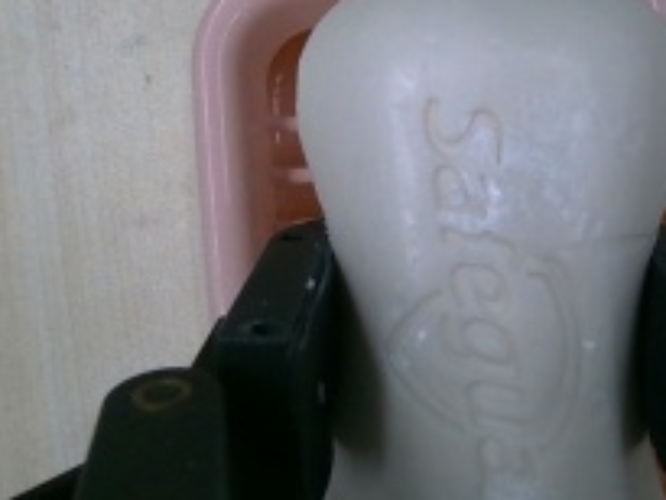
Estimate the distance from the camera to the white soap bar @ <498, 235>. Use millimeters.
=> approximately 72 millimetres
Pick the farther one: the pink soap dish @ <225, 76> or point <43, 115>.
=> point <43, 115>
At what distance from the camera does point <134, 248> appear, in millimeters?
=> approximately 155 millimetres
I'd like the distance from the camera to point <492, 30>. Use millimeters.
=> approximately 73 millimetres
